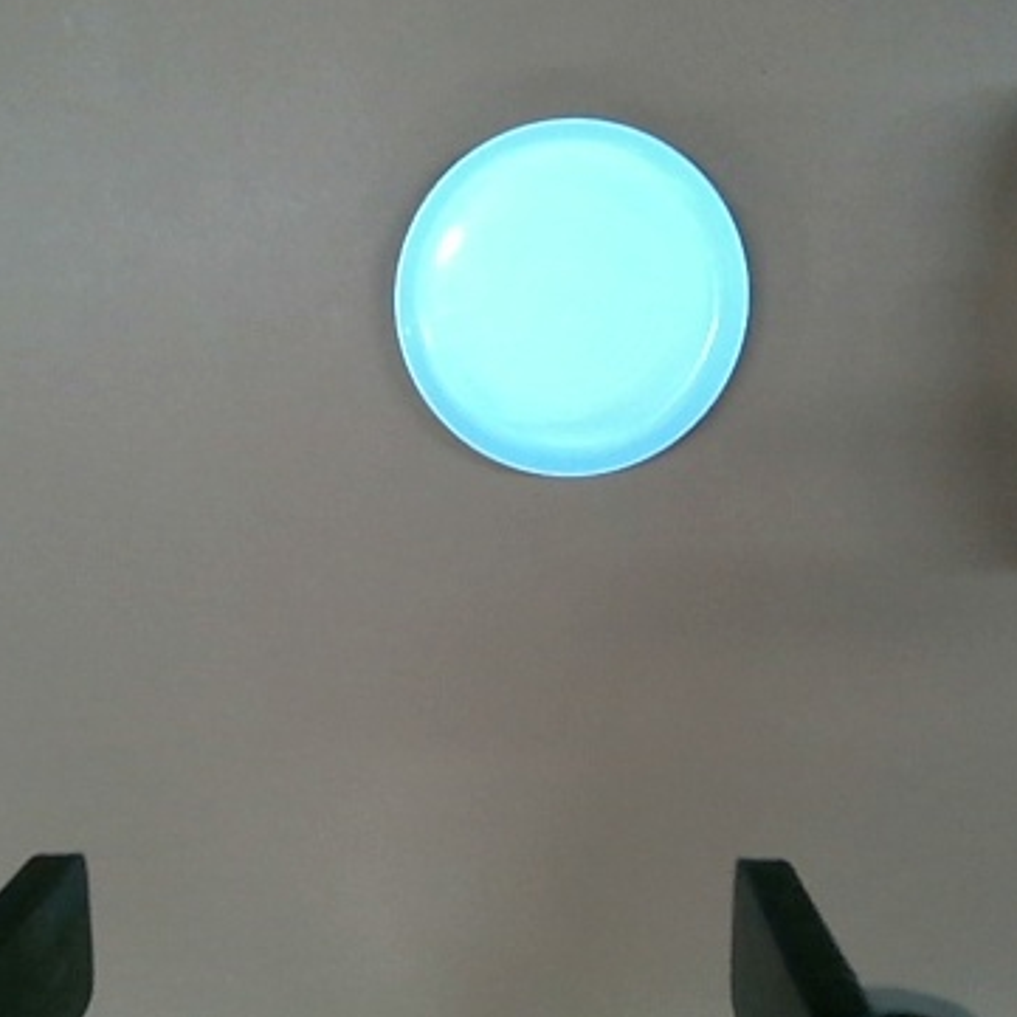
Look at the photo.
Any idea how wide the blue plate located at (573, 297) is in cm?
Around 18.5 cm.
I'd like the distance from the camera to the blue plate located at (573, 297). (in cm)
Around 58.3 cm.
